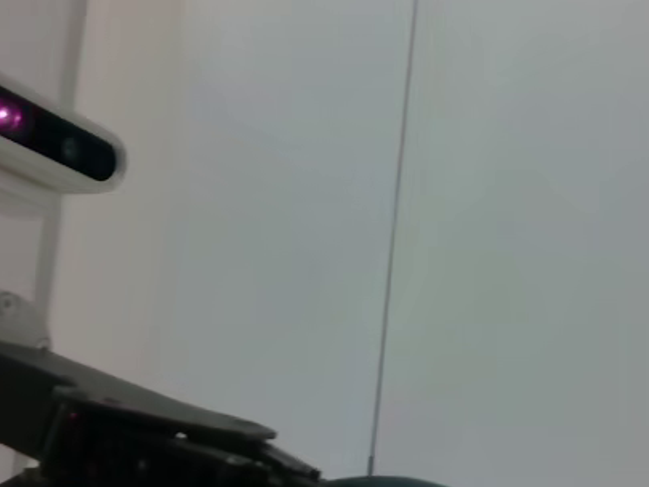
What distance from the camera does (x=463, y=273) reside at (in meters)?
0.64

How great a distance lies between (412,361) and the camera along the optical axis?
26.12 inches

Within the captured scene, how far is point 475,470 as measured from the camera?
1.978 feet

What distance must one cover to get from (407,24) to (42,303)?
0.77 m

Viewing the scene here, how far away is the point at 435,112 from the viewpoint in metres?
0.68

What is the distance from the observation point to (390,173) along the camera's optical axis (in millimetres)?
710

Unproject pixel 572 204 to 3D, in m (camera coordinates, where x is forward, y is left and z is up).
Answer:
(0.568, -0.147, 0.024)

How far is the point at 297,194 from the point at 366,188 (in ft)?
0.30

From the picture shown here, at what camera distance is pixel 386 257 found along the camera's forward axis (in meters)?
0.70

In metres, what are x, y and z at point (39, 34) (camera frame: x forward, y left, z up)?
(1.313, 0.364, 0.267)

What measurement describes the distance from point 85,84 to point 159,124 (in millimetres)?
256

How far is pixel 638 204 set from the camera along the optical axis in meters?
0.53

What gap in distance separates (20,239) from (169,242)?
408 mm

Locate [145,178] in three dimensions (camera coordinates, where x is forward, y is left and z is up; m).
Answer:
(1.065, 0.190, 0.068)

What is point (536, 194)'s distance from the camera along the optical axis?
591 mm

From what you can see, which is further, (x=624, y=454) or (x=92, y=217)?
(x=92, y=217)

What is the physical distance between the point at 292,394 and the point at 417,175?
21.4 cm

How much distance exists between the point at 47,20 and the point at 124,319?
0.46 meters

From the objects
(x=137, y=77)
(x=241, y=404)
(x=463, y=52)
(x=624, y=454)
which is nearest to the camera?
(x=624, y=454)

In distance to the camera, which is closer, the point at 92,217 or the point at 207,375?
the point at 207,375

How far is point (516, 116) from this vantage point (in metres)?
0.61

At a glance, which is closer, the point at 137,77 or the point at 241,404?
the point at 241,404

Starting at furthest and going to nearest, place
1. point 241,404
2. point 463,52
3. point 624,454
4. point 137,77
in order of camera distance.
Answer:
point 137,77
point 241,404
point 463,52
point 624,454
